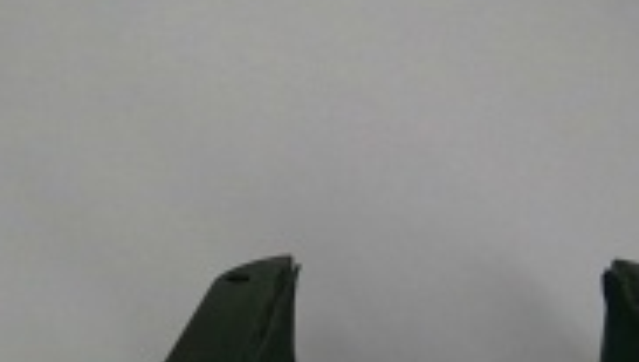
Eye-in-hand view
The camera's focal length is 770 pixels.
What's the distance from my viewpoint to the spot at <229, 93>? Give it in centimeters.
17.2 centimeters
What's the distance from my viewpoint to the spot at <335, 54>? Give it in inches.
7.1 inches
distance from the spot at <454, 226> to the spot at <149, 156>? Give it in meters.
0.064 meters
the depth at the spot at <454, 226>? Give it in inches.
6.0 inches
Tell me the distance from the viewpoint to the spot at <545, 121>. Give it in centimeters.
17.3 centimeters
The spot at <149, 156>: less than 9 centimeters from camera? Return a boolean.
false
